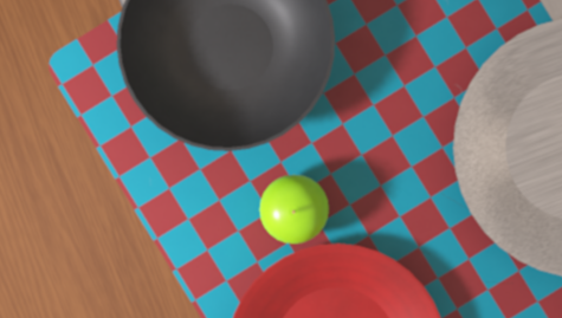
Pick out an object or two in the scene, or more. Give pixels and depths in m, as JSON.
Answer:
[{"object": "bowl", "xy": [225, 41], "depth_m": 0.923}]

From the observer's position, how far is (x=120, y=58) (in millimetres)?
877

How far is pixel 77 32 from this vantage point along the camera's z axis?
1771 millimetres

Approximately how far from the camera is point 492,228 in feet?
2.970

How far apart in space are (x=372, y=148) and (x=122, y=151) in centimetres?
22.8

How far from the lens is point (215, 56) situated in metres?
0.923

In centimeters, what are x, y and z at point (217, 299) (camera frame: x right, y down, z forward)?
(-5.8, 12.9, 93.3)

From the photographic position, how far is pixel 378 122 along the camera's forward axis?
0.924m

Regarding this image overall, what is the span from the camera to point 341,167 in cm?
92.6

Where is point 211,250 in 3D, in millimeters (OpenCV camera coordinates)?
(-64, 83, 932)

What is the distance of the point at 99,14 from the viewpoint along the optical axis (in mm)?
1769

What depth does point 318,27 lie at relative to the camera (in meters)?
0.890
